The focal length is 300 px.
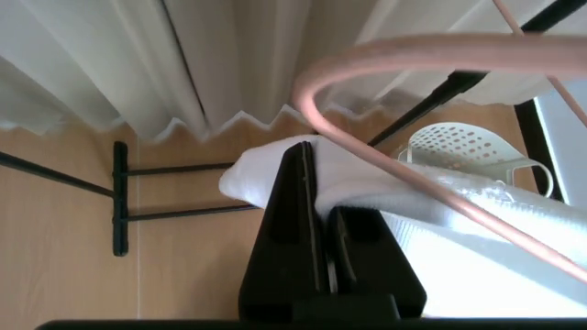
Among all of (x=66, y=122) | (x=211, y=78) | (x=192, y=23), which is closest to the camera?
(x=192, y=23)

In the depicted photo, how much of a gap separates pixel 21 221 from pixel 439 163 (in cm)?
156.9

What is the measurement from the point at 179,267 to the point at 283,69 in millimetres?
767

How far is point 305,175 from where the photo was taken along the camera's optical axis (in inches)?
4.14

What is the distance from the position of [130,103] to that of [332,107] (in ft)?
2.577

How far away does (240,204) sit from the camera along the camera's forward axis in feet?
3.726

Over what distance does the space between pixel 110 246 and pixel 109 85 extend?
0.590 m

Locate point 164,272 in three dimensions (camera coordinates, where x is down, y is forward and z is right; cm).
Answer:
(38.1, 103.7, -44.6)

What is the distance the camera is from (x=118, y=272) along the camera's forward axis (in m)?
1.015

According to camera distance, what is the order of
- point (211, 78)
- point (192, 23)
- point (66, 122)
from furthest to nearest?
point (66, 122)
point (211, 78)
point (192, 23)

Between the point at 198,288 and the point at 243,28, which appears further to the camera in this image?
the point at 198,288

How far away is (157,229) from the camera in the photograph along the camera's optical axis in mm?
1074

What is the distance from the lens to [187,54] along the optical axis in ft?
2.244

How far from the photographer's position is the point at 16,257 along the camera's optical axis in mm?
985

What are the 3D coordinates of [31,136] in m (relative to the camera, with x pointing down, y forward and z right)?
(-0.103, 1.086, -0.959)

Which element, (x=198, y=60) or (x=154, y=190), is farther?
(x=154, y=190)

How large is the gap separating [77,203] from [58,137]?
263 mm

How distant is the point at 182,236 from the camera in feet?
3.543

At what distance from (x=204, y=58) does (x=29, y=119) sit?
737 mm

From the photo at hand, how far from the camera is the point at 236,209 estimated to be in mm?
1124

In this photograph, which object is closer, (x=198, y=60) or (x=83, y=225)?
(x=198, y=60)

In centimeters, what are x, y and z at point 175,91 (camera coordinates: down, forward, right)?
(-20.4, 82.4, -32.3)

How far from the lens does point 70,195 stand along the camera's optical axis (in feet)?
3.502
